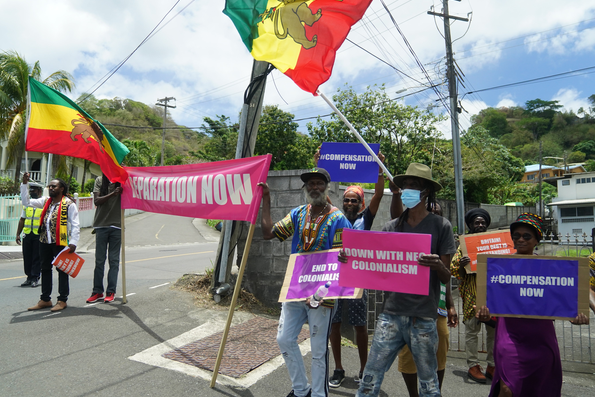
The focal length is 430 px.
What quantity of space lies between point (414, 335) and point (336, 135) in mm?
24866

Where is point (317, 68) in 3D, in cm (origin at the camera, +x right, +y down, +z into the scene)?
(22, -141, 470)

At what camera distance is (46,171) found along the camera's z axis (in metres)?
28.4

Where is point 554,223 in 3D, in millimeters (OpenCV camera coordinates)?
(23901, 2361, 40095)

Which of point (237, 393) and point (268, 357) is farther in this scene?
point (268, 357)

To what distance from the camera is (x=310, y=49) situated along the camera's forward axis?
4738mm

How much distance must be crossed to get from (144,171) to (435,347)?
4630 mm

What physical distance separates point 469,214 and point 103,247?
5166 millimetres

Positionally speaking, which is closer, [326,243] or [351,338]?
[326,243]

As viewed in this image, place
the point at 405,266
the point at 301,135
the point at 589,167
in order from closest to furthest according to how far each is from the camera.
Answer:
1. the point at 405,266
2. the point at 301,135
3. the point at 589,167

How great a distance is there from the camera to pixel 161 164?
5252cm

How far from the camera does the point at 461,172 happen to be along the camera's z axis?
57.3ft

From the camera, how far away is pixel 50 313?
5899mm

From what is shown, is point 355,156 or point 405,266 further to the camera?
point 355,156

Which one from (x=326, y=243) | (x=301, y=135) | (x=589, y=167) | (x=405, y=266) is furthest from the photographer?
(x=589, y=167)

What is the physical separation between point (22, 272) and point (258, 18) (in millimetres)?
8736

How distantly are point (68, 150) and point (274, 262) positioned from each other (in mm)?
3480

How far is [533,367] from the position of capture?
286 centimetres

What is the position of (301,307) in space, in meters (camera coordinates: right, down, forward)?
(0.03, 0.91, 3.59)

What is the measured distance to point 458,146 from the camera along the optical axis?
17597 mm

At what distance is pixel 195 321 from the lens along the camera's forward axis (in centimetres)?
575

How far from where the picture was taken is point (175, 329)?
17.9ft

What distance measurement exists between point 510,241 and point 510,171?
62.7 m
